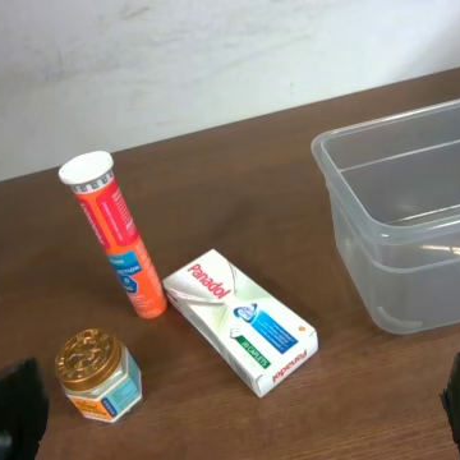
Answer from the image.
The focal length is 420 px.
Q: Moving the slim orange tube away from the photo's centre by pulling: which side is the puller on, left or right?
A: Left
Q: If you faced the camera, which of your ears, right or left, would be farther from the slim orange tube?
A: Left
